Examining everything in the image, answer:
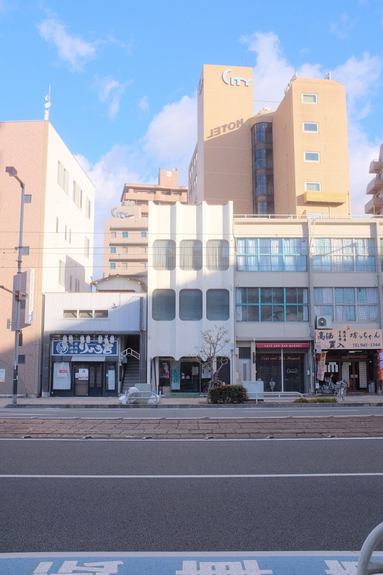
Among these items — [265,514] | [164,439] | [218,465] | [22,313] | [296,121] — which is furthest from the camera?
[296,121]

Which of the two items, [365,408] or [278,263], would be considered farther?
[278,263]

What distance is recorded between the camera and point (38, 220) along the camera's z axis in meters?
34.7

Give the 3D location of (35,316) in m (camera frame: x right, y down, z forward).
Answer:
(-10.30, 1.91, 33.78)

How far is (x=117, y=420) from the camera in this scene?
15.8 m

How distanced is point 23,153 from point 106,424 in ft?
85.5

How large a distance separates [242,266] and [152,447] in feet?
86.2

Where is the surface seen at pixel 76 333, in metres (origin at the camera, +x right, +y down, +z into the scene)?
(-7.68, 3.08, 34.25)

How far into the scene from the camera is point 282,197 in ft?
165

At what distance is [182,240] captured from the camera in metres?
36.3

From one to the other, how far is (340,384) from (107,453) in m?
21.0

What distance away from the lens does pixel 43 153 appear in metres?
35.2

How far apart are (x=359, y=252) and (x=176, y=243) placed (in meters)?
13.1

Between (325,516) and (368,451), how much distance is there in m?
4.51

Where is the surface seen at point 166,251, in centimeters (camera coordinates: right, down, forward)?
(-180, -258, 3625)

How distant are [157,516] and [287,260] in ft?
103

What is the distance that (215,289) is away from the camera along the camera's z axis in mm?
35594

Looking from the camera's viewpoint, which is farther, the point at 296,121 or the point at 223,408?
the point at 296,121

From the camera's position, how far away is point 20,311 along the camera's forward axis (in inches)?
1278

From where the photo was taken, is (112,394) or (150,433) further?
(112,394)

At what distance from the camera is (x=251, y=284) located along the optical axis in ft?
117

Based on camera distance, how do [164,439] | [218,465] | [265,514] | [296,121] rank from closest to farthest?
1. [265,514]
2. [218,465]
3. [164,439]
4. [296,121]

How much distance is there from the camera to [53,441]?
11.5 meters
